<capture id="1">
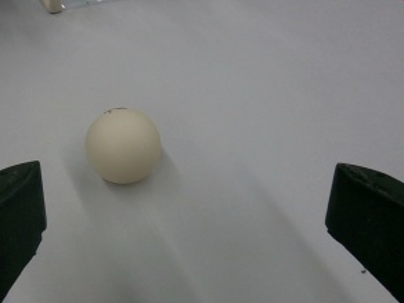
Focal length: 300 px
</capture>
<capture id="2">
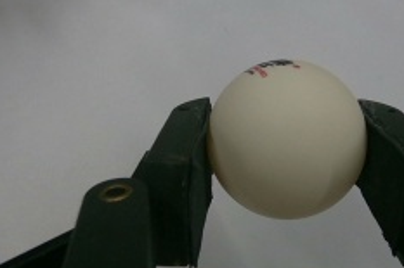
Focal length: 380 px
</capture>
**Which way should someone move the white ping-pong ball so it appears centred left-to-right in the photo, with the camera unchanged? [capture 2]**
Left.

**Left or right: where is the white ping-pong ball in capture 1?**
Left.

